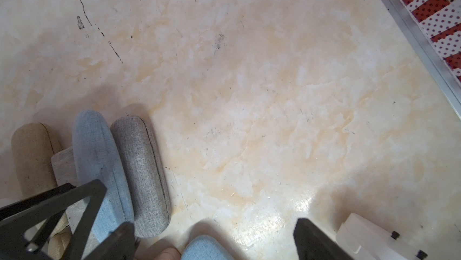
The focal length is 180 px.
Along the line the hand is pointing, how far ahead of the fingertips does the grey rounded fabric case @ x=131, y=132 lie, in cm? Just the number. 16.1
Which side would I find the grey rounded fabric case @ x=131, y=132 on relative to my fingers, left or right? left
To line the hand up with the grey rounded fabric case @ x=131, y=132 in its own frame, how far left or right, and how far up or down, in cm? 11.5 to the left, 2.4 down
